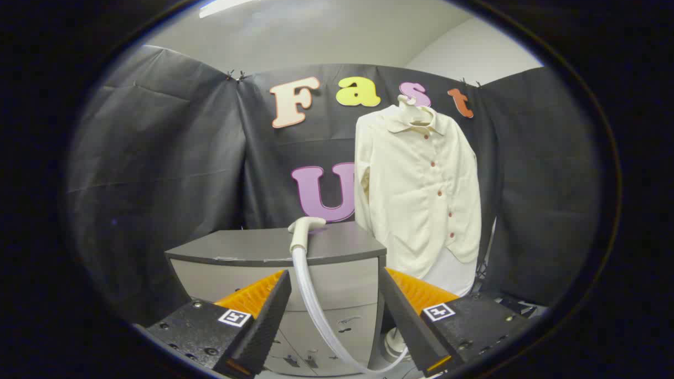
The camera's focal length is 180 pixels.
the grey cabinet seen at (243, 249) depth:
362 millimeters
the cream button-up shirt seen at (423, 188) depth:
463 millimeters
the spot at (471, 180) depth:
483 millimeters
the spot at (459, 177) depth:
484 millimeters
the spot at (432, 274) depth:
442 millimeters
the spot at (404, 212) depth:
449 millimeters
closer to viewer the spot at (398, 239) vs the spot at (238, 220):
The spot at (398, 239)
the spot at (463, 286) camera distance:
454 millimeters
